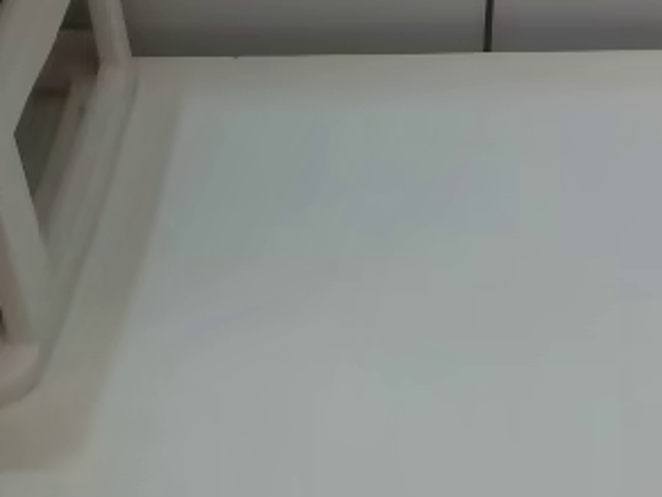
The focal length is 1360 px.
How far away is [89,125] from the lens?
0.610 metres

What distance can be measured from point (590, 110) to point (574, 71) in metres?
0.033

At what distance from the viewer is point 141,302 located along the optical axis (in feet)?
1.786

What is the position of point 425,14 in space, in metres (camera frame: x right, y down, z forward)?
(0.046, -0.114, 0.689)

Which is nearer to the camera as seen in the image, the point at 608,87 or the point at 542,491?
the point at 542,491

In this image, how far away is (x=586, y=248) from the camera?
21.99 inches

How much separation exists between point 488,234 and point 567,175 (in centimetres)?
5.3

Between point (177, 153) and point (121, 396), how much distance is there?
0.151 metres

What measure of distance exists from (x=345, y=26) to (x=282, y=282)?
0.192m

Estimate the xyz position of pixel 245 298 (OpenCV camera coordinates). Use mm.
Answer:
(-34, 20, 544)

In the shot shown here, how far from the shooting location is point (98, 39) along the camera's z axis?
63.9 centimetres

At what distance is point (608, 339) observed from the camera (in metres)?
0.518

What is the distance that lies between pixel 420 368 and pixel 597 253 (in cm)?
9.8

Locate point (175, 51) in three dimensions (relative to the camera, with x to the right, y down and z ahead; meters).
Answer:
(-0.079, -0.099, 0.707)

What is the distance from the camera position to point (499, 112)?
2.084ft

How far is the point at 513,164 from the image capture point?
60.4 cm

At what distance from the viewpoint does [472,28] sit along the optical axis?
694mm

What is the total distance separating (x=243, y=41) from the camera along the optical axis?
70.3 centimetres

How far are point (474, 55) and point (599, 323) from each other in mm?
194
